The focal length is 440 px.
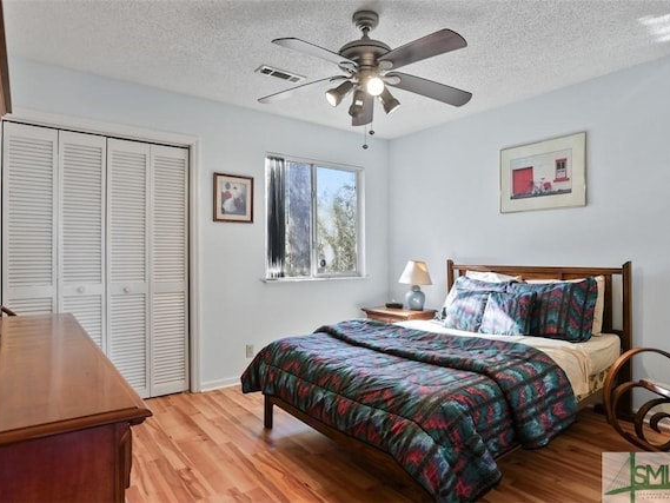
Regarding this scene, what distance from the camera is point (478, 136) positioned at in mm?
4223

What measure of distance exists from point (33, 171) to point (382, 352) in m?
2.74

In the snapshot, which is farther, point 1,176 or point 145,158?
point 145,158

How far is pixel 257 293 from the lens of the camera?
13.7ft

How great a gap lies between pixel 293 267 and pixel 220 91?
1.80m

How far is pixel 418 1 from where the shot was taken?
2.33 m

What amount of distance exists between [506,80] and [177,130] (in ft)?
8.84

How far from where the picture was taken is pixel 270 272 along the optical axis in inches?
170

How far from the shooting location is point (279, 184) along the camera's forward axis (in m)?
4.39

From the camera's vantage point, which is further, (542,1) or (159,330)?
(159,330)

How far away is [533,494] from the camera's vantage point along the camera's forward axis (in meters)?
2.14

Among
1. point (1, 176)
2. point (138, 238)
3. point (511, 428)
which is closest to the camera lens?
point (511, 428)

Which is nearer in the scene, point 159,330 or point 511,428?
point 511,428

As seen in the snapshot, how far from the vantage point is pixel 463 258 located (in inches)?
171

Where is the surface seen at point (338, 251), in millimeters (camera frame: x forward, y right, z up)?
(4883, 41, 0)

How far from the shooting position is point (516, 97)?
148 inches

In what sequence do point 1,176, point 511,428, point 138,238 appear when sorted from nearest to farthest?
point 511,428 < point 1,176 < point 138,238

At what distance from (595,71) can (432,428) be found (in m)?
2.93

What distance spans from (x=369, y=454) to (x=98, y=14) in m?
2.77

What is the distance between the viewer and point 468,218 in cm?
432

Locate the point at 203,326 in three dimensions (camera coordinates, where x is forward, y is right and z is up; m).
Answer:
(3.85, -1.14, -0.65)

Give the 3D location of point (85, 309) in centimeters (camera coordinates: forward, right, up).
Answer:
(338, -188, -44)

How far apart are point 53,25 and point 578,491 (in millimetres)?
3857
